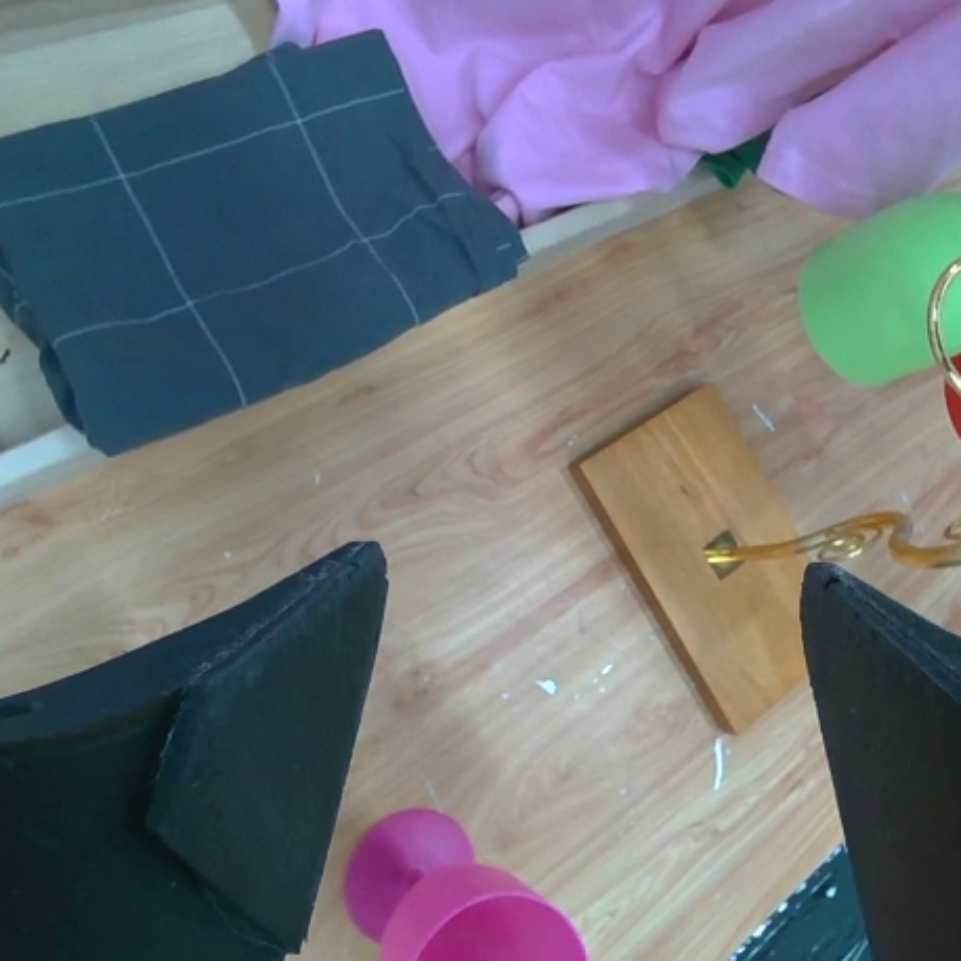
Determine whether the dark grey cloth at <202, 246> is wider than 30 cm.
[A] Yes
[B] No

[B]

